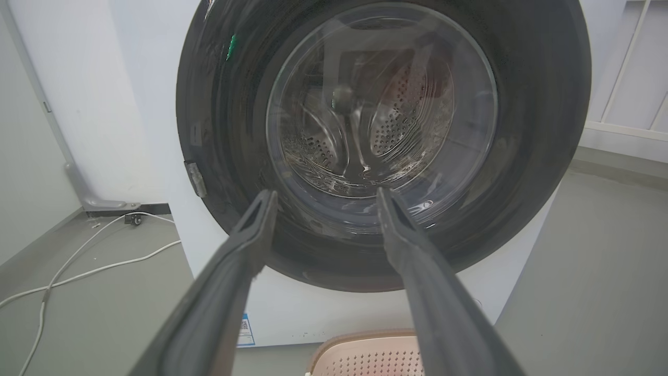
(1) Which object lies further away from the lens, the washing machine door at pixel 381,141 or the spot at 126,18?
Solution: The washing machine door at pixel 381,141.
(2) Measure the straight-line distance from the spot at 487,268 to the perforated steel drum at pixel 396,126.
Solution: 327 millimetres.
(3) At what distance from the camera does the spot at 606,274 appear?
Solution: 721 millimetres.
